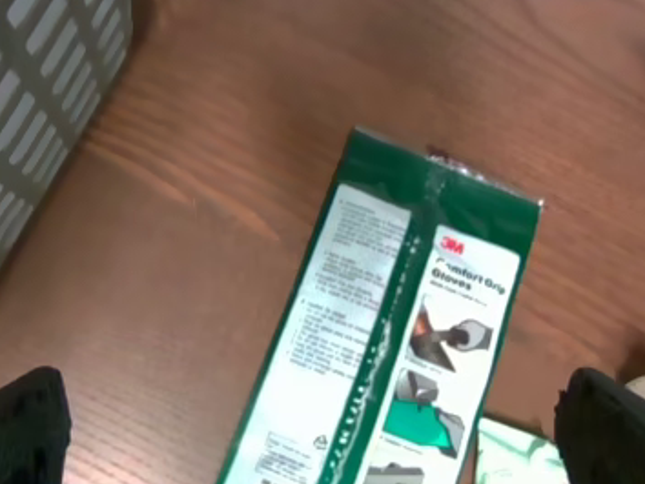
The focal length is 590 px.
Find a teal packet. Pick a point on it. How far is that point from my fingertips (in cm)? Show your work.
Where the fingertips would meet: pixel (307, 400), depth ≈ 9.5 cm
Teal packet: pixel (350, 444), depth ≈ 34.4 cm
Forward = object depth - fingertip depth = 34.4 - 9.5 = 24.9 cm
Right of the fingertips ≈ 2.3 cm
Down from the fingertips ≈ 11.4 cm
Distance = sqrt(forward^2 + right^2 + down^2) = sqrt(24.9^2 + 2.3^2 + 11.4^2) = 27.5 cm
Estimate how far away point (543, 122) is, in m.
0.430
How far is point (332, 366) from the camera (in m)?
0.356
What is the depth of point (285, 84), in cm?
40.8
